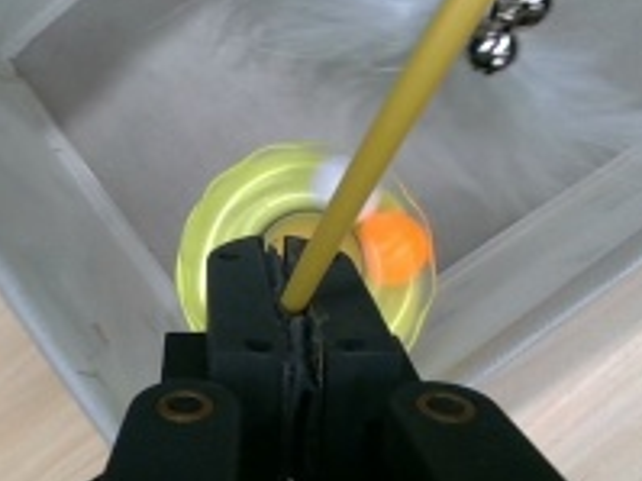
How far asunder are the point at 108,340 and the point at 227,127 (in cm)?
17.8

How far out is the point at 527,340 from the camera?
0.710 ft

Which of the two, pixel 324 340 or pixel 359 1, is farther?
pixel 359 1

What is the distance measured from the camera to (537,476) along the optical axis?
2.58 inches

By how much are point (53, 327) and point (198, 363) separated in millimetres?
153

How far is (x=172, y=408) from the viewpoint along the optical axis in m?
0.075

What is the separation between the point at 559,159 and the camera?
0.409 meters

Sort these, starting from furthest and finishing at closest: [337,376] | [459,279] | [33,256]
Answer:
1. [459,279]
2. [33,256]
3. [337,376]

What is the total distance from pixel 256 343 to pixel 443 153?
0.337 meters

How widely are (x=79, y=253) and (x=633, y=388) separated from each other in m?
0.311

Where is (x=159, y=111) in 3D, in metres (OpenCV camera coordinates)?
(-0.097, -0.078, 0.412)

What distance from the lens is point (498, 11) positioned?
406mm

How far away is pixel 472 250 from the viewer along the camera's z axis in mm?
410

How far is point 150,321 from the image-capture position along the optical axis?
35.1cm

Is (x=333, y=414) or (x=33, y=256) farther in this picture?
(x=33, y=256)

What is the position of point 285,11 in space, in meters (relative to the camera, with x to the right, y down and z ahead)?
(-0.022, -0.133, 0.410)

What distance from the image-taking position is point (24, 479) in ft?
1.375

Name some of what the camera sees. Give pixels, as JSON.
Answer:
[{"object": "yellow wand", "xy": [424, 66]}]
